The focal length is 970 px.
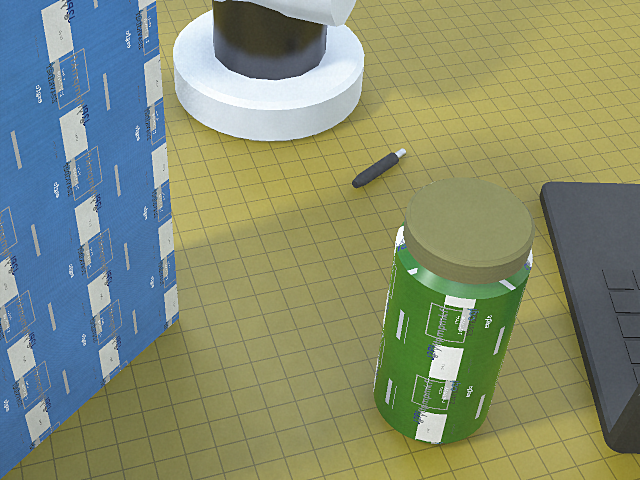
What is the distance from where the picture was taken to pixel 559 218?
0.630m

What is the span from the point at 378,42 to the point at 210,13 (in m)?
0.140

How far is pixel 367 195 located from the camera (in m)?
0.654

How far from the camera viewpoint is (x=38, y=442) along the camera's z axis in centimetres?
50.0

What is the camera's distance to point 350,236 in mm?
625

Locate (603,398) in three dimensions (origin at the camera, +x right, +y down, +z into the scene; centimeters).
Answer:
(15.5, 8.7, 52.9)

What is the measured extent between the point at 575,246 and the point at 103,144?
0.318m

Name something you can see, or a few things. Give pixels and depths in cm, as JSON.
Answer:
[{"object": "plug", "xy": [378, 168], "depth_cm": 66.2}]

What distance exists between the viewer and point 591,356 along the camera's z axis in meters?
0.549

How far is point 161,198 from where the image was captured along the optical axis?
494mm

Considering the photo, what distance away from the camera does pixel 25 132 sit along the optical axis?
1.275 ft

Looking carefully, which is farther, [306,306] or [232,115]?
[232,115]

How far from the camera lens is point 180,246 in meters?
0.610

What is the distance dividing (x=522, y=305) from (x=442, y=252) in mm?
187

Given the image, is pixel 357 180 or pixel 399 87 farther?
pixel 399 87

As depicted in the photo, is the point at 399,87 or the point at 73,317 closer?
the point at 73,317

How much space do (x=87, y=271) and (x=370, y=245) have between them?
210 millimetres

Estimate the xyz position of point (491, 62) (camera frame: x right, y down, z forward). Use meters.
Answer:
(0.138, -0.142, 0.776)
